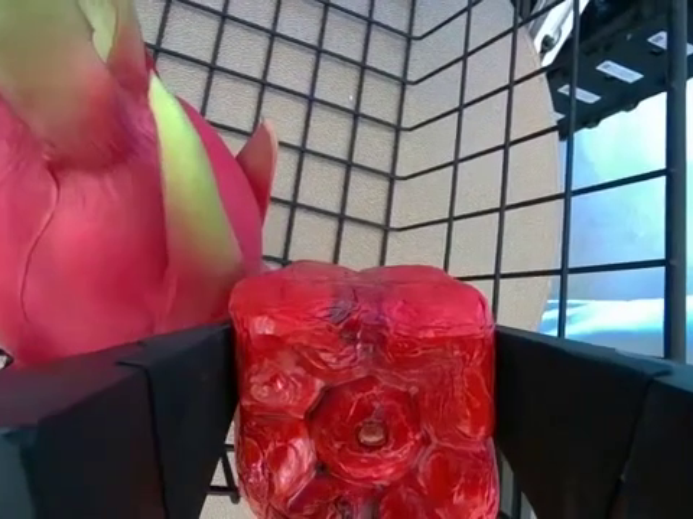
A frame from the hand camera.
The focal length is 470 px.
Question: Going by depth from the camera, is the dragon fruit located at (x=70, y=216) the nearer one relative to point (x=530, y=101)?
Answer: yes

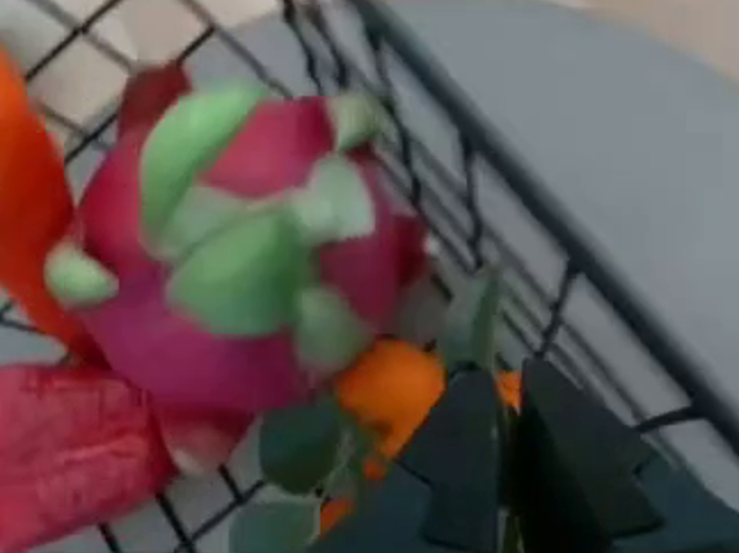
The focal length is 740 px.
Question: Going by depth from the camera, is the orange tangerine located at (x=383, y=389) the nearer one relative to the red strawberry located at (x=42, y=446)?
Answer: yes

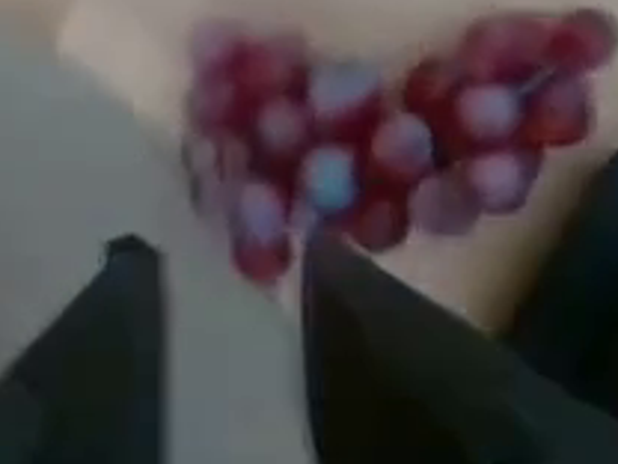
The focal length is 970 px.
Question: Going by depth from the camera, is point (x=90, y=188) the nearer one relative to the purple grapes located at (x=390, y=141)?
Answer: no

